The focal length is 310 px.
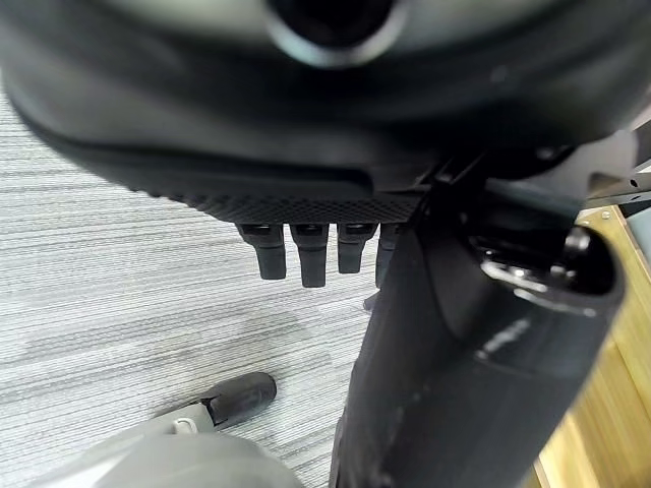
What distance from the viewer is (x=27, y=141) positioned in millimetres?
491

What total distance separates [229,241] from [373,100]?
54.5cm

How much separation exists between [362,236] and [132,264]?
1.680 ft

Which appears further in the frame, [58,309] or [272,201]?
[58,309]

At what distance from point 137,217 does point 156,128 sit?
560 mm

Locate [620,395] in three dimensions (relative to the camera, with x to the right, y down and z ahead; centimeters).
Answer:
(35.5, 17.6, 38.6)

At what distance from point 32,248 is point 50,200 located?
7.9cm

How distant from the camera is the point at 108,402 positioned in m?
0.457

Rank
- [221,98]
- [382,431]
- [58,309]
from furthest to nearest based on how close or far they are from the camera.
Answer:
[58,309] → [382,431] → [221,98]

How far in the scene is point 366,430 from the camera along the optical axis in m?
0.079

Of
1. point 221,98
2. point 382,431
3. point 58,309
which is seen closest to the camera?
point 221,98

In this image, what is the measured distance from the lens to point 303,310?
1.869 feet

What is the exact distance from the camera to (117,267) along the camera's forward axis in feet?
1.620

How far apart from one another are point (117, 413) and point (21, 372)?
144mm

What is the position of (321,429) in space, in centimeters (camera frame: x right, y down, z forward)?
(-3.3, 30.2, 53.9)

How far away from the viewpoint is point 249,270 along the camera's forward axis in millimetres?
553

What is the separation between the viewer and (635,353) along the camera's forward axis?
40.9 centimetres

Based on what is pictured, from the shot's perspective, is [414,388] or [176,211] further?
[176,211]

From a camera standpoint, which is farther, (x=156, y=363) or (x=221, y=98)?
(x=156, y=363)

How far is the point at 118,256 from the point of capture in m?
0.497

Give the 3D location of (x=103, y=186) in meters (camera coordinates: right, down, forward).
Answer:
(-0.393, -0.117, 0.509)

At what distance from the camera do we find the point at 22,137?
1.607ft

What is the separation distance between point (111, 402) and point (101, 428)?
0.037 meters
